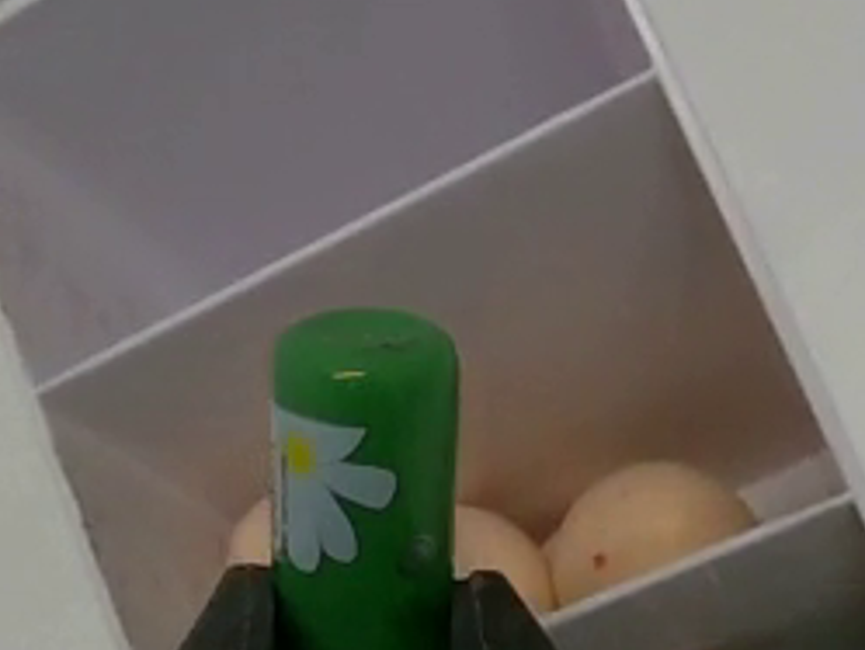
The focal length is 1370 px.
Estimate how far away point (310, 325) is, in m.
0.129
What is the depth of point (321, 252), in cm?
18.0
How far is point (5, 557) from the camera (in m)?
0.336
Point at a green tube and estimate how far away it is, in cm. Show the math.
Position in the image: (359, 373)
Opposite edges: (279, 625), (446, 625)
Span in the image = 446 − 279 = 167 px
Real span ≈ 1.6 cm
Distance = focal length × real span / span in the image = 1370 × 1.6 / 167 = 13.1 cm
